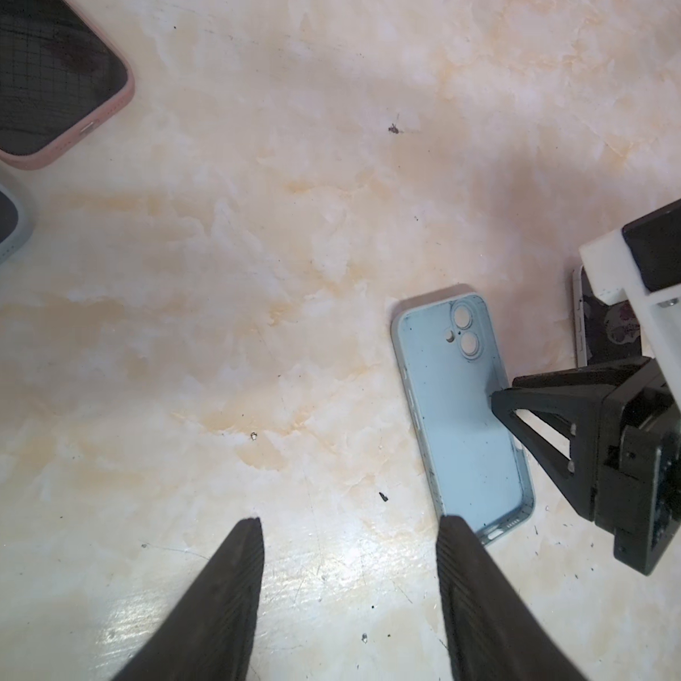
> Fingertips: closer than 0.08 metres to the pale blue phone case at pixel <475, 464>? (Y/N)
N.
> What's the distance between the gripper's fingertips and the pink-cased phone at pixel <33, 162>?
About 8.0 inches from the pink-cased phone at pixel <33, 162>.
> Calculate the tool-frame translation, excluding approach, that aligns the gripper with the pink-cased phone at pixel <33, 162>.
In the end effector's frame, pointing the fingers straight at the pink-cased phone at pixel <33, 162> calls for a shift of 5.6 inches left and 2.8 inches up.
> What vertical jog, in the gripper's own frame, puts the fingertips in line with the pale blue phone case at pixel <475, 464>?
The up/down offset of the pale blue phone case at pixel <475, 464> from the tool axis, in the end effector's frame, is 4.1 inches down.
